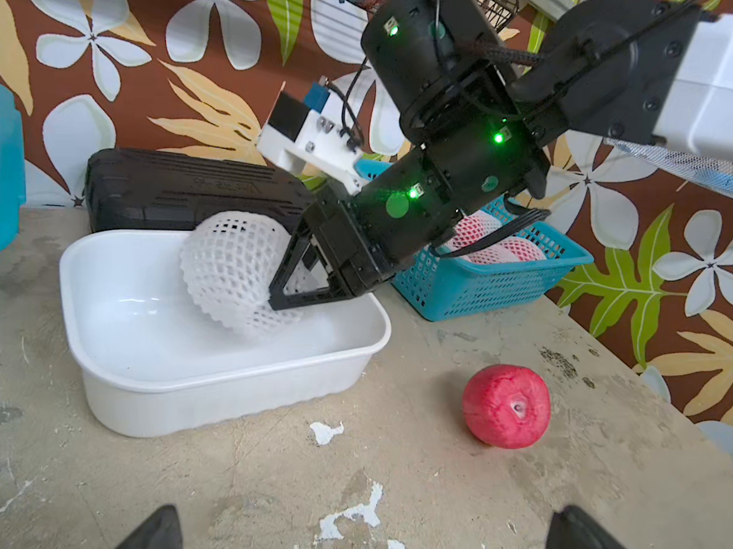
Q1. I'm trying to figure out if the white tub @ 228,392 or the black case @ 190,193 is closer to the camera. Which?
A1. white tub

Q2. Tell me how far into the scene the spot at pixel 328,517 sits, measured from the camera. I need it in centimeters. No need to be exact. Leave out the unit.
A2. 28

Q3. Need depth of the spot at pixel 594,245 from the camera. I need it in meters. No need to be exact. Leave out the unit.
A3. 0.75

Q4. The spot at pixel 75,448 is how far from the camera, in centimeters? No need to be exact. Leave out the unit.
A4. 26

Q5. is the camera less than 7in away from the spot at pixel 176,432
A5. No.

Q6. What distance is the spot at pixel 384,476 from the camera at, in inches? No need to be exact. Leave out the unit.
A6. 13

